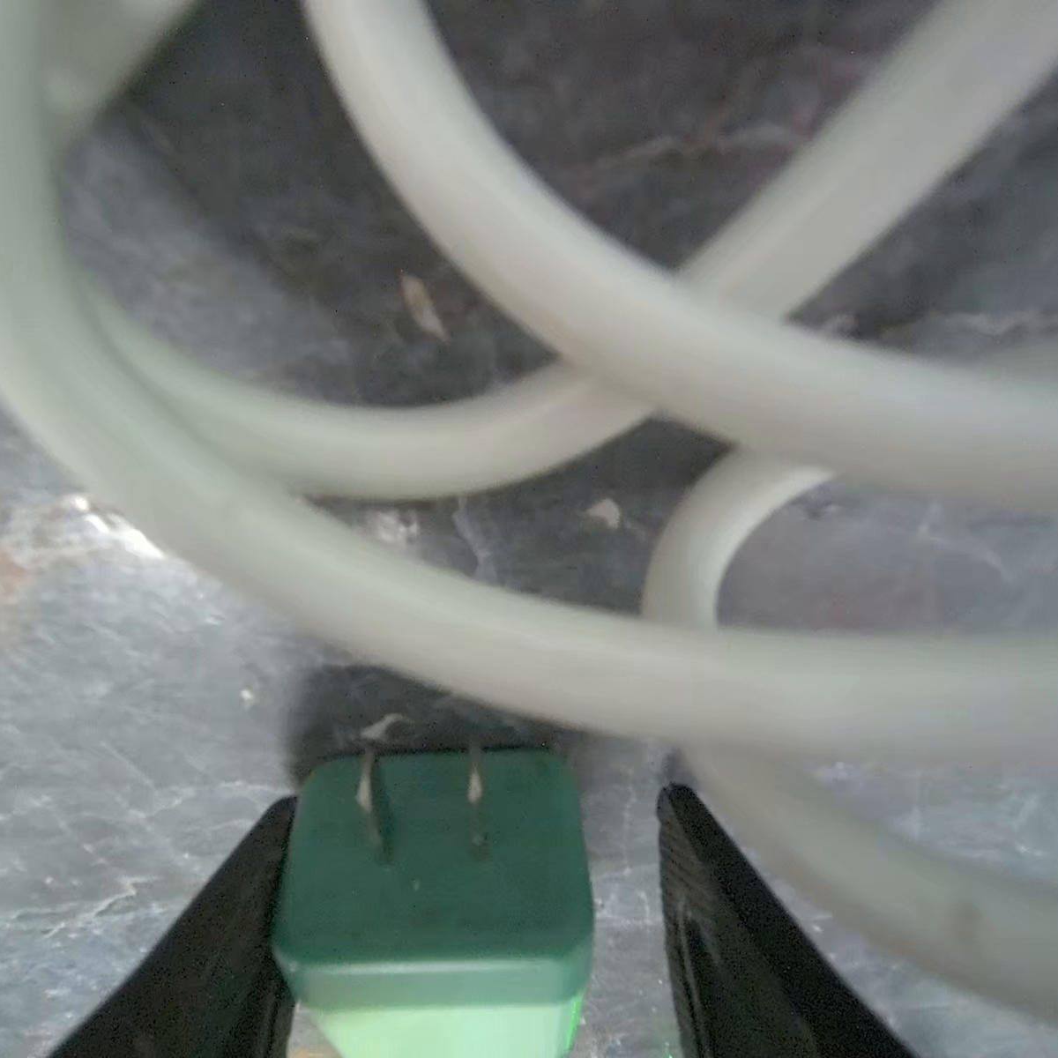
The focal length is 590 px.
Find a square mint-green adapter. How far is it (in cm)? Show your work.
Location: (431, 938)
Opposite edges: (277, 904), (592, 904)
Apparent size = 592 - 277 = 315 px
True size ≈ 3.9 cm
Distance = focal length · true size / apparent size = 590 · 3.9 / 315 = 7.3 cm
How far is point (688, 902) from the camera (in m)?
0.074
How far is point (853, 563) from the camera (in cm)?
7.6
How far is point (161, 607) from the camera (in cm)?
7.9
